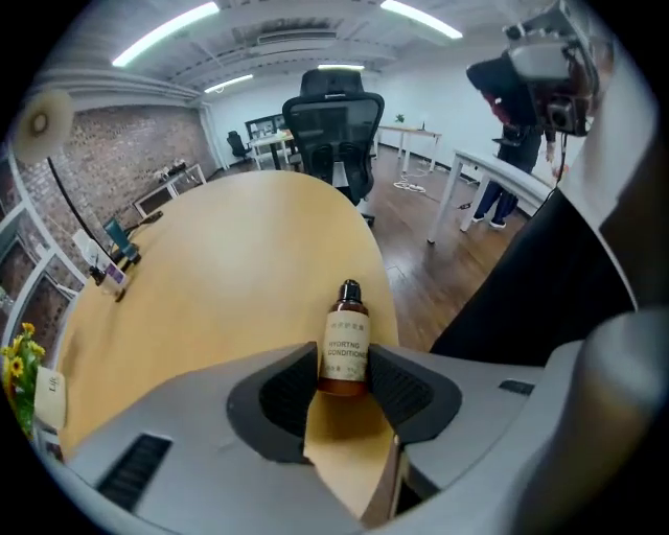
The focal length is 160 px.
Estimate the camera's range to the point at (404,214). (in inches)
About 63.5 in

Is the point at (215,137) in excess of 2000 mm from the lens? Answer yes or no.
Yes

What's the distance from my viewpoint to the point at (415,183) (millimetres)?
About 2237 mm

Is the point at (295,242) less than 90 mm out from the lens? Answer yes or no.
No

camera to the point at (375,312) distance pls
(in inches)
About 5.1 in

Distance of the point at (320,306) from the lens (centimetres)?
About 13.8 cm

